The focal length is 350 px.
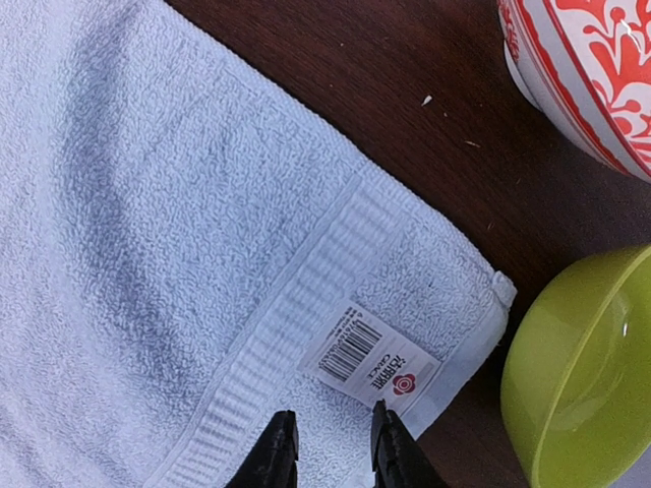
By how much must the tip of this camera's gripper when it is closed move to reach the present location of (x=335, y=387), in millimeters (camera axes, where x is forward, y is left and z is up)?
(26, 0, 1)

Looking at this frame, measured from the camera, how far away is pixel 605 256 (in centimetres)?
10.0

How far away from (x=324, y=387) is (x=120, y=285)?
81mm

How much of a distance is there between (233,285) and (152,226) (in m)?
0.034

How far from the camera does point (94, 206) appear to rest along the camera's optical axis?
0.099 m

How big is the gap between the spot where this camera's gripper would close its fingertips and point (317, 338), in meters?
0.032

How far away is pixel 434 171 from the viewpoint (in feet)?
0.384

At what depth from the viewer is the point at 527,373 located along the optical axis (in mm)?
97

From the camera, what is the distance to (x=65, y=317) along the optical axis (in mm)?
101

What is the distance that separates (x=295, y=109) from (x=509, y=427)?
13.9cm

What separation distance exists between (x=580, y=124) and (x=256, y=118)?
0.322 ft

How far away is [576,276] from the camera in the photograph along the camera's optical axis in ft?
0.336

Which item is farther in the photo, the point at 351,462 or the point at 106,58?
the point at 351,462

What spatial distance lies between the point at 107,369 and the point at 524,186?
178 mm

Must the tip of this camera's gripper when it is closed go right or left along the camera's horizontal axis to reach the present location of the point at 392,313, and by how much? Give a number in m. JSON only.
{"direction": "right", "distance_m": 0.020}

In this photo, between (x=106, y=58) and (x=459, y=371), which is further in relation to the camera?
(x=459, y=371)

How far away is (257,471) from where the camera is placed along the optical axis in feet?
0.202

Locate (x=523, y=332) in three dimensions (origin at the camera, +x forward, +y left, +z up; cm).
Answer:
(11.0, -7.1, -3.3)

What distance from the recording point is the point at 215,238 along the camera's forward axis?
107 mm

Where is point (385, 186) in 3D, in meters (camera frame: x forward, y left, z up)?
(0.113, -0.018, 0.018)

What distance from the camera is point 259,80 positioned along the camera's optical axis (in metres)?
0.104

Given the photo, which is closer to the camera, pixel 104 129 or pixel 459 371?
pixel 104 129

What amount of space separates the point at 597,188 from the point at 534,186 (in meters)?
0.045

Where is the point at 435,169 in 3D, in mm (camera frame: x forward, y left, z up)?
(117, -37, 26)

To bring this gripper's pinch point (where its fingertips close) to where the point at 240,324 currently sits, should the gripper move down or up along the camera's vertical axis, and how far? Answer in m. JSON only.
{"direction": "up", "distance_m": 0.027}
